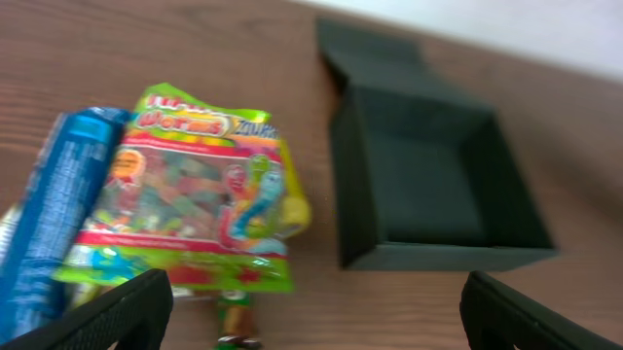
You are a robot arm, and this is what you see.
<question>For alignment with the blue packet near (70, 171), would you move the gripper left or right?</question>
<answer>left</answer>
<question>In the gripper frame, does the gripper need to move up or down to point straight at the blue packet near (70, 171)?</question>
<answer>down</answer>
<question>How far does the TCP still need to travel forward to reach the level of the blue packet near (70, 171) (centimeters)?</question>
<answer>12.3 cm</answer>
